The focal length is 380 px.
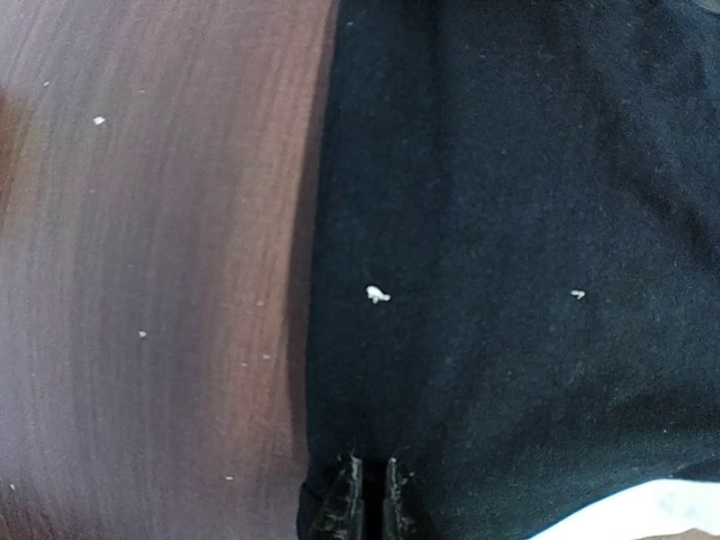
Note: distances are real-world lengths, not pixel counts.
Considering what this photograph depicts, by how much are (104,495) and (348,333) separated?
0.13 meters

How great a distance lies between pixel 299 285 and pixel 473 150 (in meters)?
0.06

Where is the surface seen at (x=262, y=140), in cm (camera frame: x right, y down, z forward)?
(-3.0, -3.9, 9.7)

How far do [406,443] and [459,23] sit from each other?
0.11m

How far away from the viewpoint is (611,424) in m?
0.08

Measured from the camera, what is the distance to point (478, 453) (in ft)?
0.29

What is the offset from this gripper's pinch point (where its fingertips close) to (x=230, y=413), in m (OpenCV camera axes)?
(-0.042, -0.014, 0.009)

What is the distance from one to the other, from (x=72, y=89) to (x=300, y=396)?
149 mm

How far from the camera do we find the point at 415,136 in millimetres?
88

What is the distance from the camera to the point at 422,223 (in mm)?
88

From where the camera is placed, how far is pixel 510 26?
0.08 meters

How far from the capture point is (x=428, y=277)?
8.9 cm

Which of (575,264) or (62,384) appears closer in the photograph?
(575,264)

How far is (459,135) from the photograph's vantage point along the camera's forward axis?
3.38 inches

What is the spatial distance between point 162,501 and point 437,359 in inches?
4.37

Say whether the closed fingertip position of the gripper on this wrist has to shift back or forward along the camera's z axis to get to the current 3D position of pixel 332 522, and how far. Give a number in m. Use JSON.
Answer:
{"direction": "back", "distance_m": 0.030}

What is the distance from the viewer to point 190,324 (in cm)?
10.2

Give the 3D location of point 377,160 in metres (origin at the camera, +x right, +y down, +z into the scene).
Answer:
(0.002, -0.030, 0.090)

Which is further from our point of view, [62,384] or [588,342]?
[62,384]

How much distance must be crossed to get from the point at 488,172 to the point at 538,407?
0.06 m

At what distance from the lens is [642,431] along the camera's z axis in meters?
0.08

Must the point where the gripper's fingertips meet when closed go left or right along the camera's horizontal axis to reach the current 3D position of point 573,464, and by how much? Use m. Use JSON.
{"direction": "right", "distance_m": 0.052}

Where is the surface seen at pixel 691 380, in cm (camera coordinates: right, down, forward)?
(8.9, 2.8, 7.7)

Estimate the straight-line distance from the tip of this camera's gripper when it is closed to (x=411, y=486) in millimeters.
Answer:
19

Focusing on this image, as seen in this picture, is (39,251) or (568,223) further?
(39,251)
